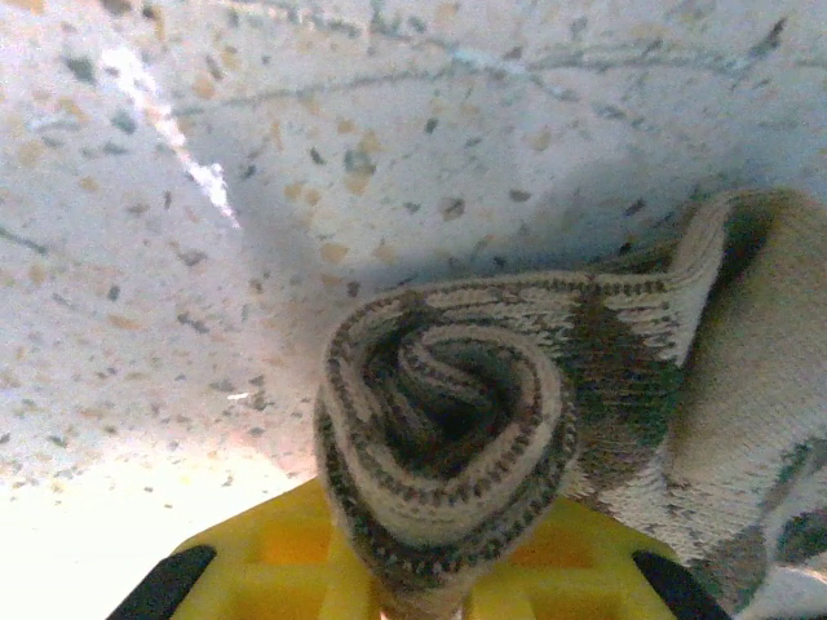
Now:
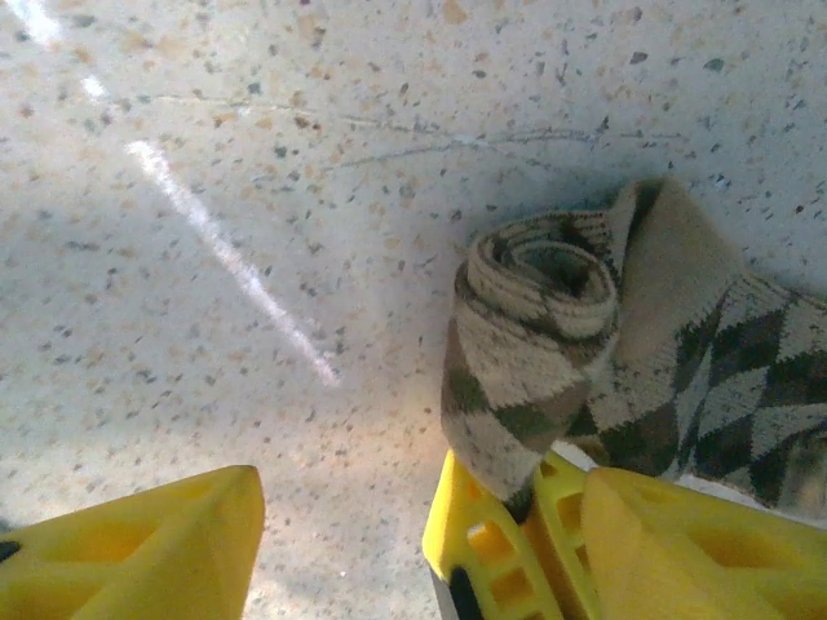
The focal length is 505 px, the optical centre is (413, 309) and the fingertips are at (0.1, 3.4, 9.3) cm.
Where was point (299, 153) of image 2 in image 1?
[122, 73]
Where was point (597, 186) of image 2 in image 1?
[724, 164]
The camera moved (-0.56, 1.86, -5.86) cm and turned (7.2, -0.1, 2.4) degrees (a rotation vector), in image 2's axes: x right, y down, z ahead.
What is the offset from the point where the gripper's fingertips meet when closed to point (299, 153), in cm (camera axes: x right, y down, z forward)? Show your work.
In image 1: (122, 73)
Lens distortion: small
Without the rotation = (122, 73) rotated by (-7.2, 0.1, -2.4) degrees = (129, 158)
Parallax in x = 129 - 299 = -170 px
Pixels from centre = 129 - 413 = -284 px
Depth = (focal length * move right - pixels from centre * move ahead) / parallax = (505 * (-0.56) - (-284) * (-5.86)) / (-170) = (-282.8 - 1664.24) / (-170) = -1947.04 / (-170) = 11.5 cm
Right of the camera = (x - centre x) * depth / focal length = (299 - 413) * 11.5 / 505 = -2.6 cm
Down from the camera = (y - centre y) * depth / focal length = (153 - 309) * 11.5 / 505 = -3.6 cm
Offset = (right, down, depth) - fingertips = (-2.6, -3.6, 11.5) - (0.1, 3.4, 9.3) = (-2.7, -7.0, 2.2) cm
Between the fingers? no
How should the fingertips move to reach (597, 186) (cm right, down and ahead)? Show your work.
In image 1: (724, 164)
Lens distortion: small
Without the rotation = (724, 164) rotated by (-7.2, 0.1, -2.4) degrees = (711, 218)
Parallax in x = 711 - 597 = 114 px
Pixels from centre = 711 - 413 = 298 px
Depth = (focal length * move right - pixels from centre * move ahead) / parallax = (505 * (-0.56) - 298 * (-5.86)) / 114 = (-282.8 - (-1746.28)) / 114 = 1463.48 / 114 = 12.8 cm
Right of the camera = (x - centre x) * depth / focal length = (597 - 413) * 12.8 / 505 = 4.7 cm
Down from the camera = (y - centre y) * depth / focal length = (186 - 309) * 12.8 / 505 = -3.1 cm
Offset = (right, down, depth) - fingertips = (4.7, -3.1, 12.8) - (0.1, 3.4, 9.3) = (4.6, -6.5, 3.5) cm
Between the fingers? no
